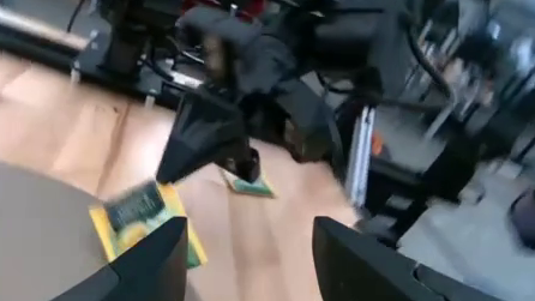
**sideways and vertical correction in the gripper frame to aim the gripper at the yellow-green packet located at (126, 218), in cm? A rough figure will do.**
left by 8, down by 8

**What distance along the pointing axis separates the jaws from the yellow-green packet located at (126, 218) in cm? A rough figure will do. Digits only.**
16

